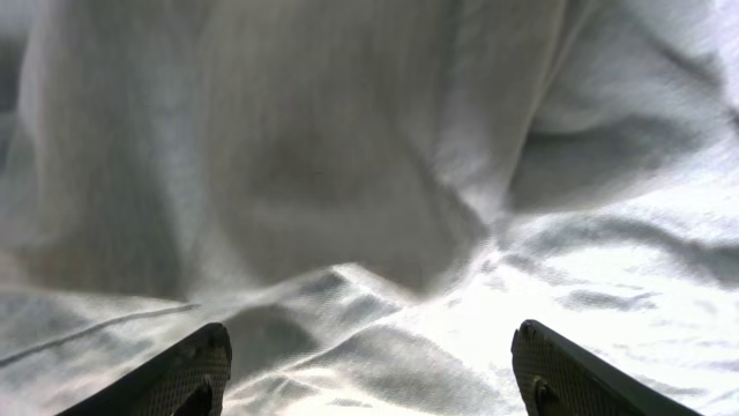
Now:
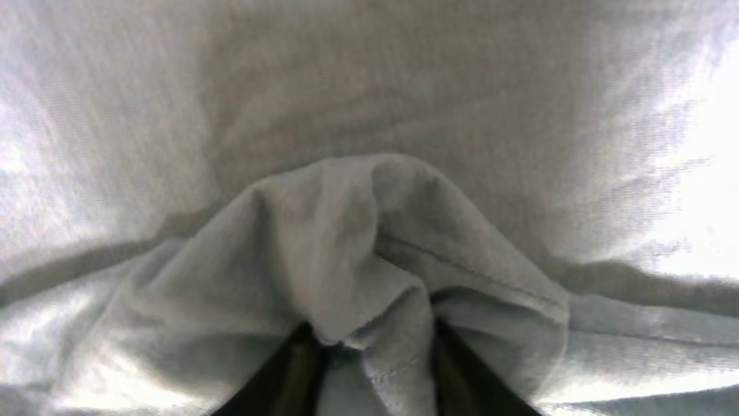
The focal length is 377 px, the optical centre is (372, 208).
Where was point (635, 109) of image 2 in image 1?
out of view
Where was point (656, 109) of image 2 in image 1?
out of view
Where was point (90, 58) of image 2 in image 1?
out of view
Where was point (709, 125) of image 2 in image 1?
out of view
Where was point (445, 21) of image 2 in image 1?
out of view
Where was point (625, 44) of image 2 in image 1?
out of view
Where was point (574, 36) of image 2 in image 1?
out of view
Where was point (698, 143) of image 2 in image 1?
out of view
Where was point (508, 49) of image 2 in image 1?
out of view
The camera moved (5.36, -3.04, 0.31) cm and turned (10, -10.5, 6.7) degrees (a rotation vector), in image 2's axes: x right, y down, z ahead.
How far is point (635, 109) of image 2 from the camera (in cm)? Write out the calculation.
Match in image 1: out of view, so can't triangulate
Depth: about 7.8 cm
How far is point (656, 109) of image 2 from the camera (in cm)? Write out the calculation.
Match in image 1: out of view, so can't triangulate
Depth: about 7.8 cm
